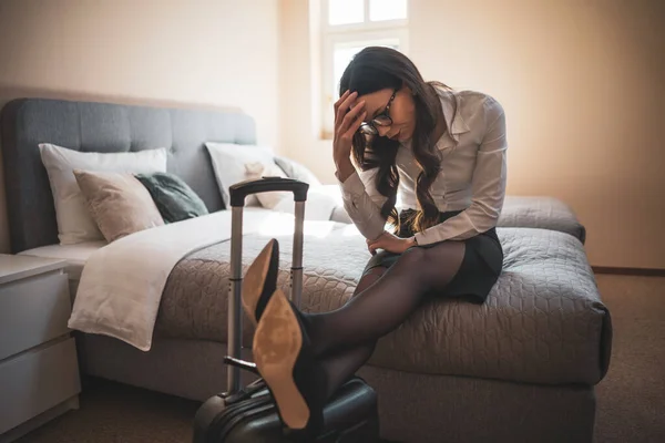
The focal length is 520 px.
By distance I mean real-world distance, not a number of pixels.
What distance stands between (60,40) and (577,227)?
249 centimetres

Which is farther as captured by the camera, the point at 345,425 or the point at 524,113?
the point at 524,113

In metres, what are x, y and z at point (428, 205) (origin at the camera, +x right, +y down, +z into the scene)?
(0.29, -0.05, 1.57)

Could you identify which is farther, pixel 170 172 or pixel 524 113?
pixel 524 113

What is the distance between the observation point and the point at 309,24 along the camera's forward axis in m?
4.21

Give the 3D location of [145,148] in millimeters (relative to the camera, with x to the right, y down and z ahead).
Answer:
(-911, -354, 2539)

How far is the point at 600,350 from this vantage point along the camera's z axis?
1.33m

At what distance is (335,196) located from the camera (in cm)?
300

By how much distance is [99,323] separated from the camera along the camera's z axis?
1.69 meters

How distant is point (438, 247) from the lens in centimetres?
144

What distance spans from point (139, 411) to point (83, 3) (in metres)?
1.74

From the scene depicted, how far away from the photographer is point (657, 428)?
5.52 feet

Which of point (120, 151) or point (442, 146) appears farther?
point (120, 151)

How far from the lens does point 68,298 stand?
5.72 ft

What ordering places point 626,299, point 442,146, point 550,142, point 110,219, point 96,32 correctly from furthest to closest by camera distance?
1. point 550,142
2. point 626,299
3. point 96,32
4. point 110,219
5. point 442,146

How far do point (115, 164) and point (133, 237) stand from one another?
515mm

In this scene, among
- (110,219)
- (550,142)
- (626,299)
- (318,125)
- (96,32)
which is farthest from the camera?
(318,125)

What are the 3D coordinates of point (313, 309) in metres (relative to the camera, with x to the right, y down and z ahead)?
(-0.06, 0.26, 1.53)

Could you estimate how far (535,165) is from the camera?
374cm

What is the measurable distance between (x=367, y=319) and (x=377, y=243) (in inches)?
15.8

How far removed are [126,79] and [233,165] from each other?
731 millimetres

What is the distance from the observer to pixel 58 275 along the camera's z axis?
170 cm

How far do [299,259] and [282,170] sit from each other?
1.96m
